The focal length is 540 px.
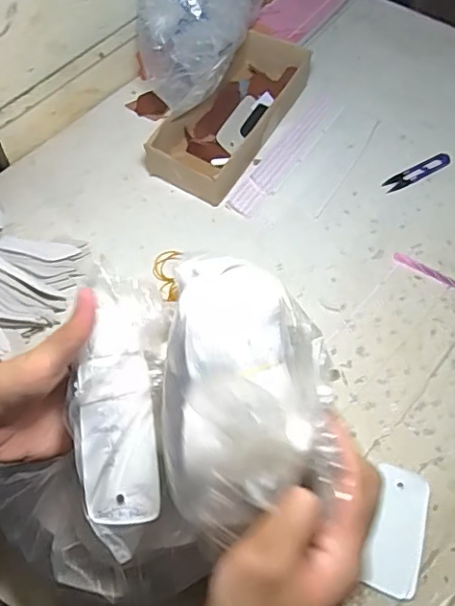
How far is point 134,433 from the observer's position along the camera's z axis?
36.9 cm

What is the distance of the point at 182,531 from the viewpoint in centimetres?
41.5

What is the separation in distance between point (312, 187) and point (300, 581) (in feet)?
1.75

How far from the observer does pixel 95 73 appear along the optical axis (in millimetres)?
762

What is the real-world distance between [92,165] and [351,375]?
17.47 inches

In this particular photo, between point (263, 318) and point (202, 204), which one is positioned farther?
point (202, 204)

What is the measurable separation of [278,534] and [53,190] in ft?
1.90

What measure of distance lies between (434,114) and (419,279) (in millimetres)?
288

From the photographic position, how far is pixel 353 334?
63.9 cm

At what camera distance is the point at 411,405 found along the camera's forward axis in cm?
60.7

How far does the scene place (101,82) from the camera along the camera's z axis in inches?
30.92

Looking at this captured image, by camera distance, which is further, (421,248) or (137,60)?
(137,60)

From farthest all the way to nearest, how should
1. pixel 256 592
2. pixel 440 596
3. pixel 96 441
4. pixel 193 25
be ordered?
pixel 193 25
pixel 440 596
pixel 96 441
pixel 256 592

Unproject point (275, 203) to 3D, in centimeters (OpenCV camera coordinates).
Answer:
(6.1, -13.5, 71.7)

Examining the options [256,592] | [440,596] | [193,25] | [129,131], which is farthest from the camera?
[129,131]

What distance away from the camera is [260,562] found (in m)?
0.28

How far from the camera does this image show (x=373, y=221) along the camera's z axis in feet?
2.33

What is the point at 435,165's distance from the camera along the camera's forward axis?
754mm

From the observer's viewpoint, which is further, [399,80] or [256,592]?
[399,80]

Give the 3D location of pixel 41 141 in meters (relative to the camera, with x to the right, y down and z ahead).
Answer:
(-0.281, -0.245, 0.771)

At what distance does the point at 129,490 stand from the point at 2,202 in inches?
19.43

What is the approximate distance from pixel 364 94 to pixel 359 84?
22 mm

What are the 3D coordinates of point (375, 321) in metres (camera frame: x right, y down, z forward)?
(0.166, 0.017, 0.646)
